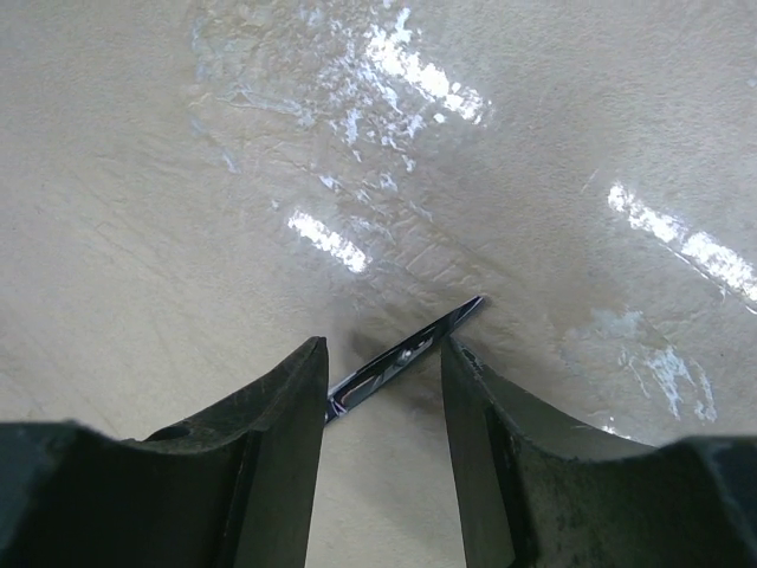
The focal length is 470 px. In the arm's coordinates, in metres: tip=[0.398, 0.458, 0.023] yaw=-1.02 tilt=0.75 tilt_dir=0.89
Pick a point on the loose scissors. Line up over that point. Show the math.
Loose scissors: pixel (416, 343)
Spot straight below the gripper: (391, 339)
Gap right in the picture ≈ 0.009 m
Gap up in the picture ≈ -0.001 m
Picture right, in the arm's axes = (cos(yaw), sin(yaw)) = (cos(-1.02), sin(-1.02)) = (0.523, -0.852)
Picture up, in the arm's axes = (-sin(yaw), cos(yaw)) = (0.852, 0.523)
Move = gap right × picture right + gap up × picture up = 0.009 × (0.523, -0.852) + (-0.001) × (0.852, 0.523) = (0.004, -0.008) m
New position = tip + move = (0.398, 0.458) + (0.004, -0.008) = (0.402, 0.450) m
Distance to move = √(0.004² + (-0.008)²) = 0.009 m
Lined up before the move (within 0.02 m)? 0.009 < 0.02, so yes
